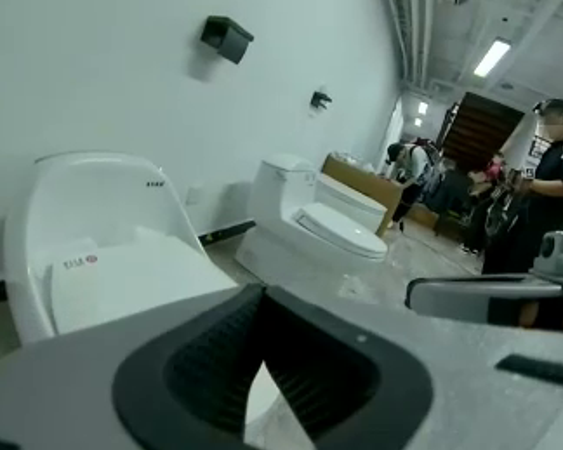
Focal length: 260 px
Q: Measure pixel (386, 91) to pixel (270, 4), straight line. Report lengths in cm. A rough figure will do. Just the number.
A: 319
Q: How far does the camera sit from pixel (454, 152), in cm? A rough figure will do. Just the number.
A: 458
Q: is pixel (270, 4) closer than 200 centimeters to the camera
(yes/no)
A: yes
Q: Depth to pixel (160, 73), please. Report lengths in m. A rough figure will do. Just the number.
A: 0.70
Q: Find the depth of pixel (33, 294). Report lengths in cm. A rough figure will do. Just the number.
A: 32
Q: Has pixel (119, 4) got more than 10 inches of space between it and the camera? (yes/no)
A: yes
